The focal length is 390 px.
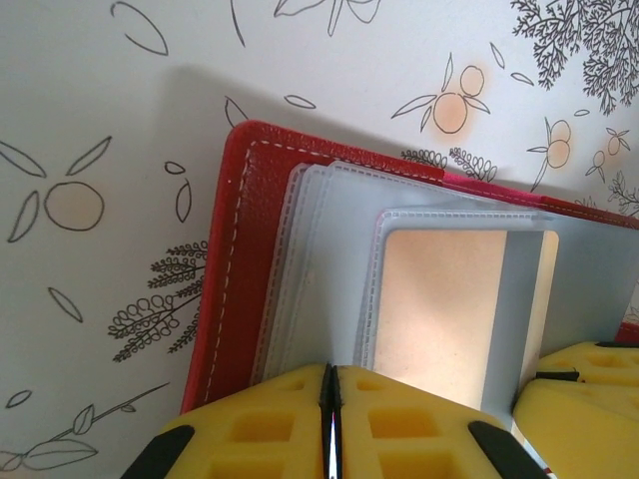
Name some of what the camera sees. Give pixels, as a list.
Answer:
- clear plastic sleeve (319,259)

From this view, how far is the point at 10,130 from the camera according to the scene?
64mm

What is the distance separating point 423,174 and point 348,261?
0.098 ft

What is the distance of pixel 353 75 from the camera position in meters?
0.089

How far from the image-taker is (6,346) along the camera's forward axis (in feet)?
0.227

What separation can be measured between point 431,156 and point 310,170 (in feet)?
0.137

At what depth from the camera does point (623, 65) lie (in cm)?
13.1

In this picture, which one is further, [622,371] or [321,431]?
[622,371]

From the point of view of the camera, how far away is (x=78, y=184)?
7.0 centimetres

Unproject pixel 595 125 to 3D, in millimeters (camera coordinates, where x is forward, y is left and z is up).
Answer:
(130, -92, 39)

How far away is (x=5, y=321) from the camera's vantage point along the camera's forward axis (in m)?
0.069

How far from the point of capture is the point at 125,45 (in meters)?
0.069

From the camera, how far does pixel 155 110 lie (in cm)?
7.3

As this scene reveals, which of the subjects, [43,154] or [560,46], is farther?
[560,46]

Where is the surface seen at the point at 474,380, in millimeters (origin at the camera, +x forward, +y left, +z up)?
(110, -43, -40)

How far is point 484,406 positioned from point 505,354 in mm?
17

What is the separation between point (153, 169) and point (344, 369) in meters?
0.057

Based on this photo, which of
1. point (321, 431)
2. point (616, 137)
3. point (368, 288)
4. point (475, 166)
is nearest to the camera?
point (321, 431)
